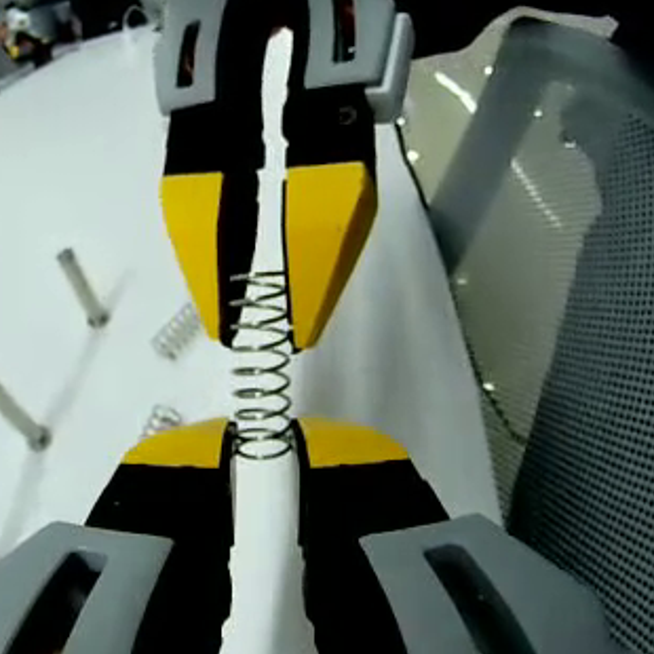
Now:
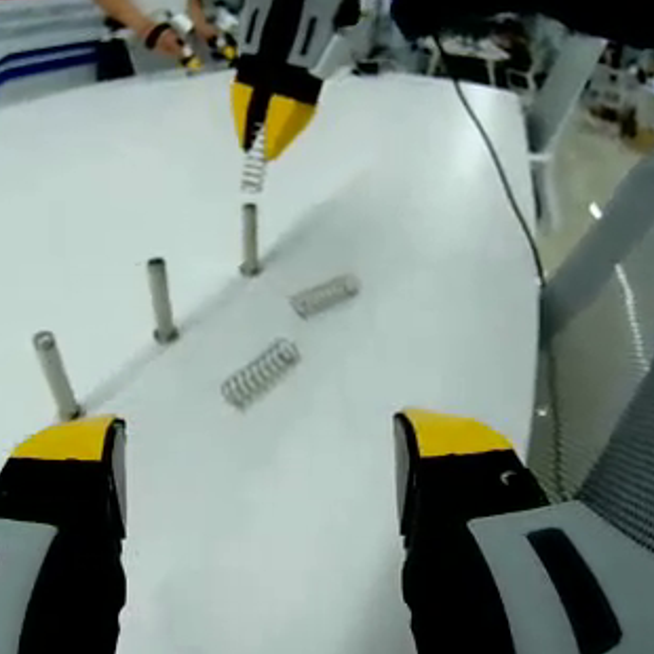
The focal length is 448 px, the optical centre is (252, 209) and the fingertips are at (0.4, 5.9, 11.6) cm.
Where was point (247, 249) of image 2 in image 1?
[85, 300]
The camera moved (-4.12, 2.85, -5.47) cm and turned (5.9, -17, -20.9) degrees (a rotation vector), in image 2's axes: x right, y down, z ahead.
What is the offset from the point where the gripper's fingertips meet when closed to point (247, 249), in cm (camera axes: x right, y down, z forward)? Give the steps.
In image 1: (85, 300)
Lens distortion: too large to triangulate
Estimated depth ≈ 34.4 cm
Right of the camera = (x - centre x) · depth / focal length = (247 - 252) · 34.4 / 448 = -0.4 cm
Down from the camera = (y - centre y) · depth / focal length = (249 - 209) · 34.4 / 448 = 3.1 cm
Offset = (right, down, depth) - fingertips = (-0.4, 3.1, 34.4) - (0.4, 5.9, 11.6) = (-0.8, -2.8, 22.8) cm
If I closed now, would that point be between the fingertips? no
